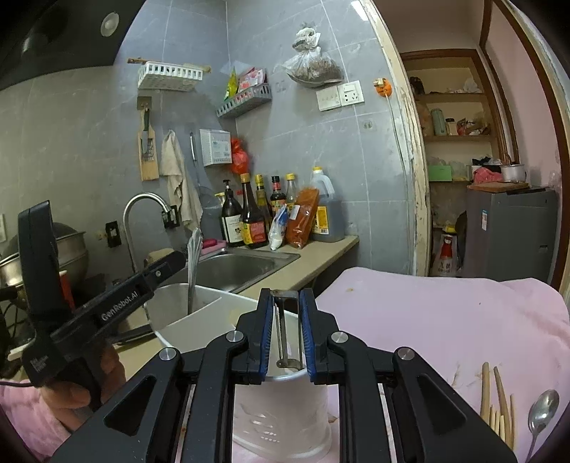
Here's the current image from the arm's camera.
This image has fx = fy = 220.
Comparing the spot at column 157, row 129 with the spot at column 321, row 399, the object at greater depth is the spot at column 157, row 129.
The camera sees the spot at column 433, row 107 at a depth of 1.319m.
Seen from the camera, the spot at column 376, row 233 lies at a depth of 0.704m.
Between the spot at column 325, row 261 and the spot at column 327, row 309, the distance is 0.226m.
